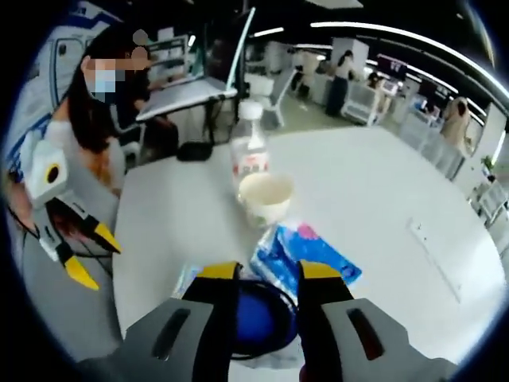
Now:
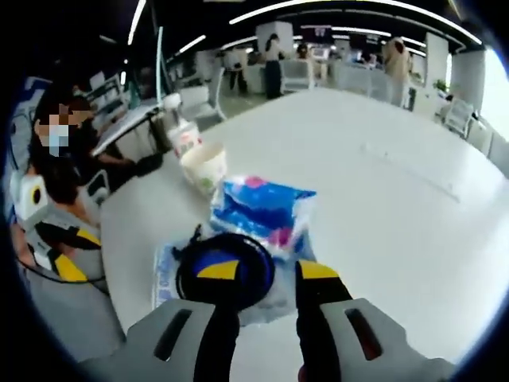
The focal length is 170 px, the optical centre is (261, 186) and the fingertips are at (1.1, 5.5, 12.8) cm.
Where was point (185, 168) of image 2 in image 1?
[242, 196]
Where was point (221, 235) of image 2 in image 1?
[259, 281]
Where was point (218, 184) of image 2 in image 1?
[271, 225]
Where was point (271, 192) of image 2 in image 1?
[320, 251]
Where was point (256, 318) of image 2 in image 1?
[266, 363]
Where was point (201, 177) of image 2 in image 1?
[257, 215]
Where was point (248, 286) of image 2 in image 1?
[269, 337]
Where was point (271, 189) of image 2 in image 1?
[321, 246]
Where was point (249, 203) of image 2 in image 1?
[296, 257]
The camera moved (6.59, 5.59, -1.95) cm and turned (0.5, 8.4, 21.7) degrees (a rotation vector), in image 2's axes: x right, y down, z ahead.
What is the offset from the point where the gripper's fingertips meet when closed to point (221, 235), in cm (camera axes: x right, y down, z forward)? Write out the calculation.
In image 1: (259, 281)
Lens distortion: too large to triangulate
Depth ≈ 20.4 cm
Right of the camera ≈ -5.1 cm
Down from the camera ≈ 6.1 cm
From the fingertips = (right, down, depth) - fingertips = (-5.1, 6.1, 20.4) - (1.1, 5.5, 12.8) = (-6.2, 0.6, 7.6) cm
Would closing now pinch that exact spot? no
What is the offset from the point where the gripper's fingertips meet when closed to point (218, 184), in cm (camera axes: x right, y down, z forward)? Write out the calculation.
In image 1: (271, 225)
Lens distortion: small
Corrected for the turn = (271, 225) rotated by (-0.5, -8.4, -21.7) degrees = (261, 225)
Parallax in x = 261 - 218 = 43 px
Pixels from centre = 261 - 261 = 0 px
Depth = (focal length * move right - pixels from centre * move ahead) / parallax = (170 * 6.59 - 0 * (-1.95)) / 43 = (1120.3 - 0) / 43 = 1120.3 / 43 = 26.1 cm
Right of the camera ≈ -6.8 cm
Down from the camera ≈ -0.4 cm
From the fingertips = (right, down, depth) - fingertips = (-6.8, -0.4, 26.1) - (1.1, 5.5, 12.8) = (-7.9, -5.9, 13.3) cm
Would closing now pinch that exact spot? no
